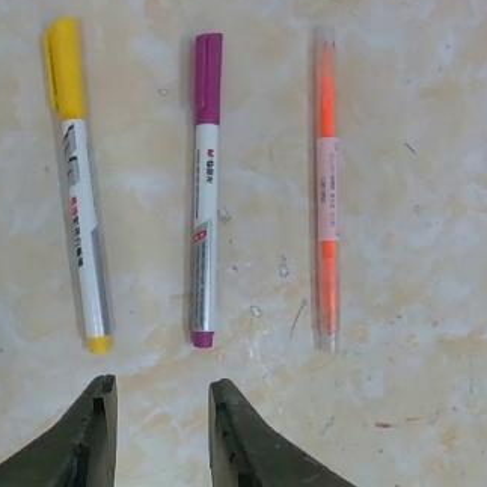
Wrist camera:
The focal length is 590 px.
Question: If the yellow-ended pen at (x=65, y=70) and the purple pen at (x=208, y=45) were packed into a tray keeping their left-to-right order from the photo, which end would the purple pen at (x=208, y=45) go in, left or right?
1) right
2) left
Answer: 1

Question: Suppose the picture is reflected across a vertical line. Would the orange pen at (x=326, y=145) then sit to the right or left of the yellow-ended pen at (x=65, y=70)?
1) left
2) right
Answer: 1

Question: Counting pixel columns from the left edge, does the orange pen at (x=326, y=145) sit in a higher-numbered column than the purple pen at (x=208, y=45)?
1) no
2) yes
Answer: 2

